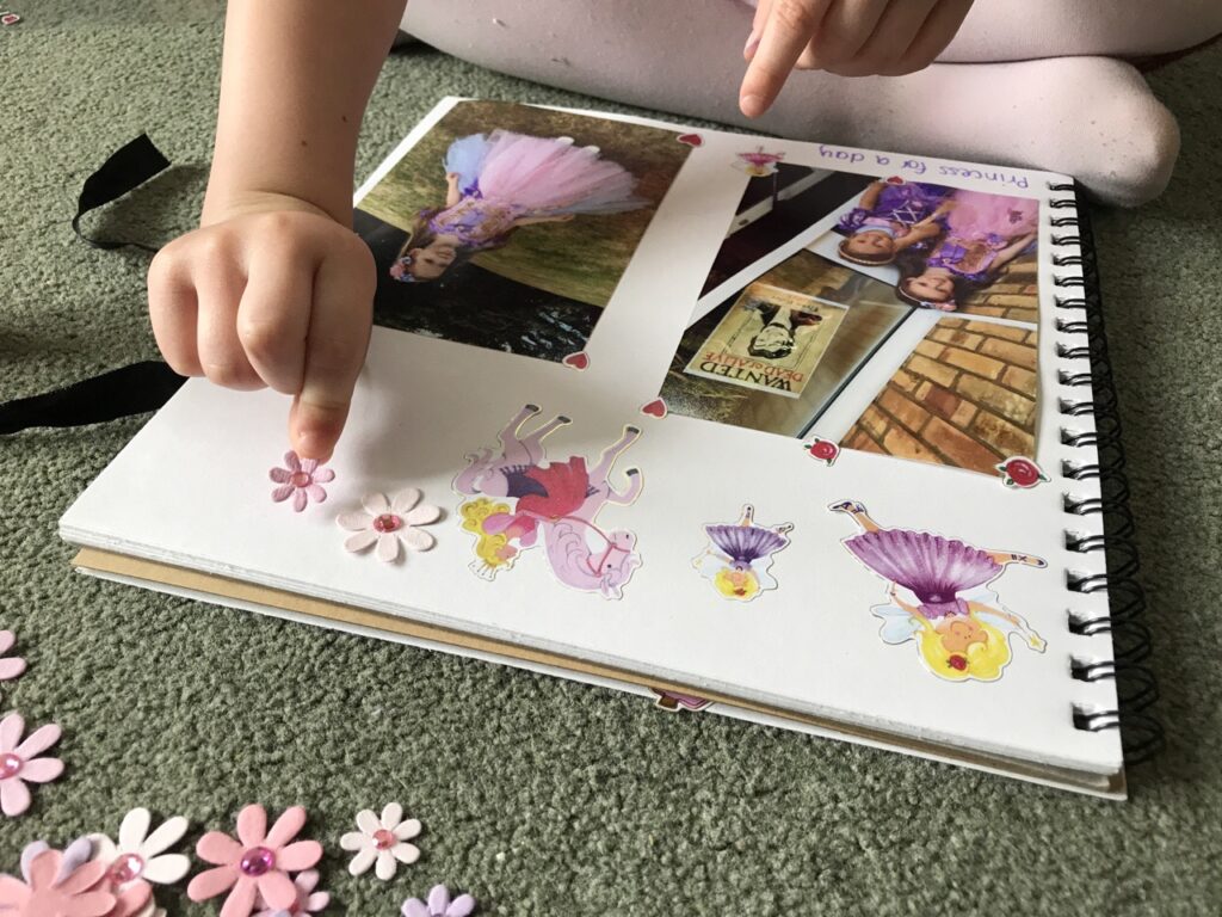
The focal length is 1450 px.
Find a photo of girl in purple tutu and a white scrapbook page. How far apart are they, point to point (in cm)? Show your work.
Photo of girl in purple tutu: at (513, 223), depth ≈ 53.7 cm
White scrapbook page: at (684, 429), depth ≈ 45.6 cm
Gap in the image plane ≈ 9.7 cm
Depth gap = 53.7 - 45.6 = 8.1 cm
Straight-line distance = sqrt(gap in the image plane^2 + depth gap^2) = sqrt(9.7^2 + 8.1^2) = 12.6 cm
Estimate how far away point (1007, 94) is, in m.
0.586
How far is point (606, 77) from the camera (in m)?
0.633
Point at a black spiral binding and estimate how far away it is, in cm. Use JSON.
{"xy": [1112, 493], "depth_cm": 45.1}
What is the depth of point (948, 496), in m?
0.437
